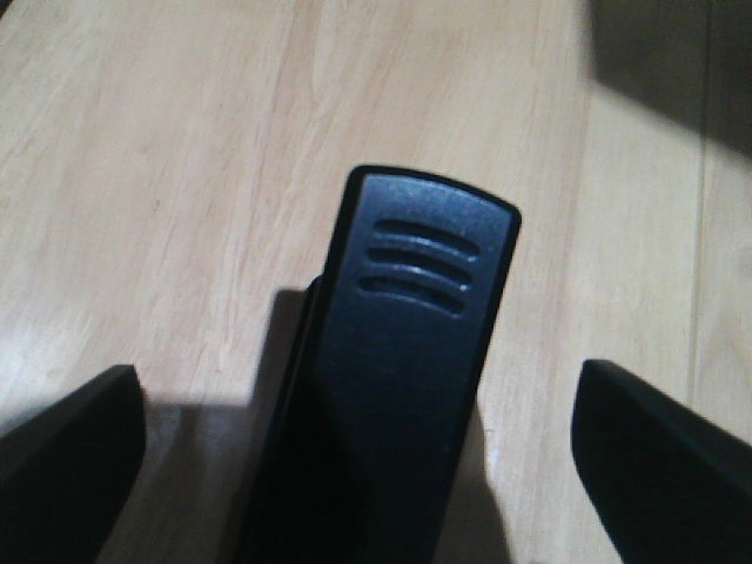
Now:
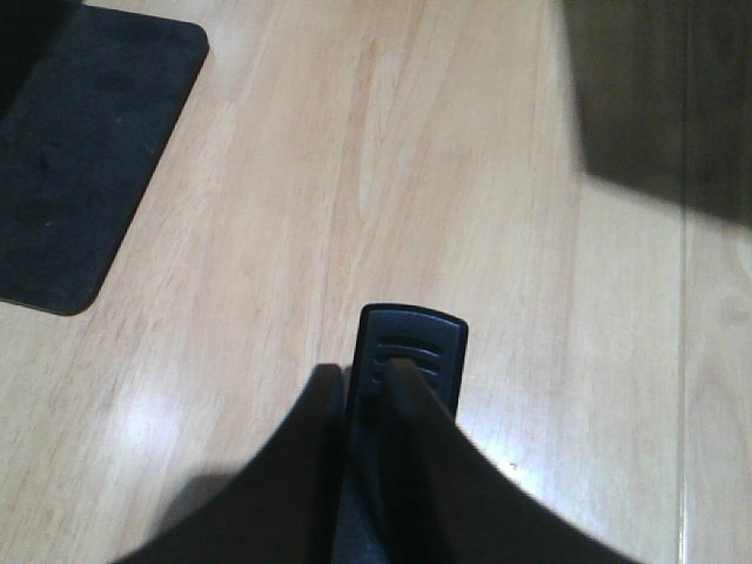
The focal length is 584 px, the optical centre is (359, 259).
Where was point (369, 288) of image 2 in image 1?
[319, 189]
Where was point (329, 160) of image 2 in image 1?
[276, 15]
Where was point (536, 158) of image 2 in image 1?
[540, 54]
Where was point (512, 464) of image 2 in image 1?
[489, 430]
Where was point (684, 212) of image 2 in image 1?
[704, 142]
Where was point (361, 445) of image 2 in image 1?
moved
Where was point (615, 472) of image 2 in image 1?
hidden
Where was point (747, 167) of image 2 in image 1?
out of view
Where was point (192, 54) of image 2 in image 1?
out of view
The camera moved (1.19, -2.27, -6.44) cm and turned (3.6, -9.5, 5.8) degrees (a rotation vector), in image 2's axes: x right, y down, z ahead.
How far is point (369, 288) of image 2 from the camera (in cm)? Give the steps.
Same point in image 1: (319, 189)
Lens distortion: small
Without the rotation = (319, 189) rotated by (-3.6, 9.5, -5.8) degrees = (411, 225)
Parallax in y = 225 - 288 = -63 px
Pixels from centre = 225 - 259 = -34 px
Depth = (focal length * move down - pixels from centre * move ahead) / parallax = (584 * (-2.27) - (-34) * (-6.44)) / (-63) = (-1325.68 - 218.96) / (-63) = -1544.64 / (-63) = 24.5 cm
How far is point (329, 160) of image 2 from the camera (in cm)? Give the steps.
Same point in image 1: (276, 15)
Lens distortion: small
Without the rotation = (276, 15) rotated by (-3.6, 9.5, -5.8) degrees = (353, 64)
Parallax in y = 64 - 160 = -96 px
Pixels from centre = 64 - 259 = -195 px
Depth = (focal length * move down - pixels from centre * move ahead) / parallax = (584 * (-2.27) - (-195) * (-6.44)) / (-96) = (-1325.68 - 1255.8) / (-96) = -2581.48 / (-96) = 26.9 cm
